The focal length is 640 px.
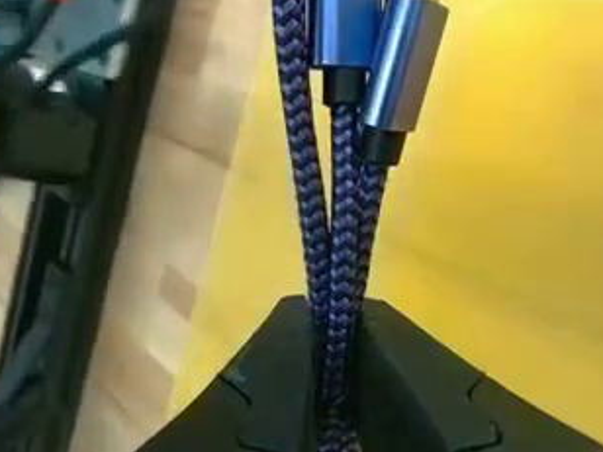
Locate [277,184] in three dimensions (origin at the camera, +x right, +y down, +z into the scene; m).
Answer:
(-0.010, -0.016, 0.255)

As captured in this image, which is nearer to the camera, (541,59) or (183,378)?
(541,59)

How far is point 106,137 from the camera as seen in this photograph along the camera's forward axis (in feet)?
1.031

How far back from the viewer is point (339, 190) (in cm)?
9.8

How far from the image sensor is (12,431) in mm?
358

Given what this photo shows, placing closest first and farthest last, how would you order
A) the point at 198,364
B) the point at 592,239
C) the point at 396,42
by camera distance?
the point at 396,42 → the point at 592,239 → the point at 198,364

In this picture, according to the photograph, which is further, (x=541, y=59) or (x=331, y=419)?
(x=541, y=59)

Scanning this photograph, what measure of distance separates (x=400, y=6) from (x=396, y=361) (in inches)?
1.92

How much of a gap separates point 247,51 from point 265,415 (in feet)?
0.758

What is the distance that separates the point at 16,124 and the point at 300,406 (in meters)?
0.251

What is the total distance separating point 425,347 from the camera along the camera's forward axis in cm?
8.6

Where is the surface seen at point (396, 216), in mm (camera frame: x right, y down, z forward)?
(32, -3, 215)

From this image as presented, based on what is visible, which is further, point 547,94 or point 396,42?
point 547,94

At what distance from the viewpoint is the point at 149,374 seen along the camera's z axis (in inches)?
12.49

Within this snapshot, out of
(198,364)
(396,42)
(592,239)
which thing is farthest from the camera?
(198,364)

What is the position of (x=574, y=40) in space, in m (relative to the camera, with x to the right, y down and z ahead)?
(0.076, -0.052, 0.178)

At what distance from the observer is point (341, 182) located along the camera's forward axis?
3.83 inches

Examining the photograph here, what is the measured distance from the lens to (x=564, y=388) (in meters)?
0.176

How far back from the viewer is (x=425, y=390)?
74 mm

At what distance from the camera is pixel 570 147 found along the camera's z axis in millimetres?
178

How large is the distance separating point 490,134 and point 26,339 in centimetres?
28.5

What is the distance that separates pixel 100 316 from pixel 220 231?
0.112 metres

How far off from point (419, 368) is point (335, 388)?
0.079ft
